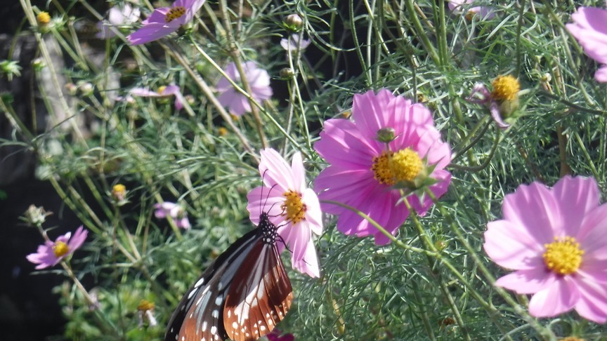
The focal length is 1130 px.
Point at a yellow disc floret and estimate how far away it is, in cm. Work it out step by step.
Location: (397, 166)
Opposite edges: (373, 171), (422, 161)
Span in pixels = sqrt((422 - 373)^2 + (171 - 161)^2) = 50 px
True span ≈ 2.2 cm
Distance = focal length * true span / span in pixels = 1130 * 2.2 / 50 = 49.7 cm
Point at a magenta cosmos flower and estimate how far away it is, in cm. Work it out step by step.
Location: (380, 163)
Opposite edges: (345, 233), (411, 102)
Span in pixels = sqrt((411 - 345)^2 + (233 - 102)^2) = 147 px
True span ≈ 6.9 cm
Distance = focal length * true span / span in pixels = 1130 * 6.9 / 147 = 53.0 cm
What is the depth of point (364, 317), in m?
0.695
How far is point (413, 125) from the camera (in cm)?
52.4
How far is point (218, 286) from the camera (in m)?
0.730
